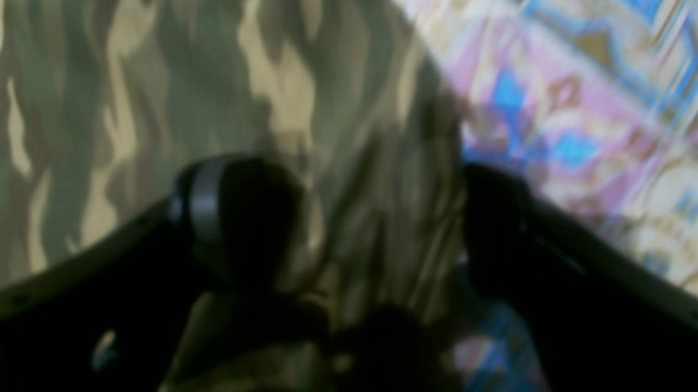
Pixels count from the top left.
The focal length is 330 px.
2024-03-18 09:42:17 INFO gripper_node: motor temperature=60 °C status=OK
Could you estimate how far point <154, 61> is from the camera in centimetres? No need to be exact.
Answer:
~11 centimetres
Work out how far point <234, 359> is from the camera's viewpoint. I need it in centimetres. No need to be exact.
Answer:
~10 centimetres
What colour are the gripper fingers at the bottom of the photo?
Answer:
Black
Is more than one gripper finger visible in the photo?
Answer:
Yes, two gripper fingers can be seen.
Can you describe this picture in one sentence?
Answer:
A blurry close-up shows two dark gripper fingers over a piece of camouflage-patterned cloth, with a colourful patterned surface behind it.
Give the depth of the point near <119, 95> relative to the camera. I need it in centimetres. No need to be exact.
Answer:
~11 centimetres
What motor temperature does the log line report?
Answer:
60 °C
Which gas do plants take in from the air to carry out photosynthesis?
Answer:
Plants take in carbon dioxide for photosynthesis.
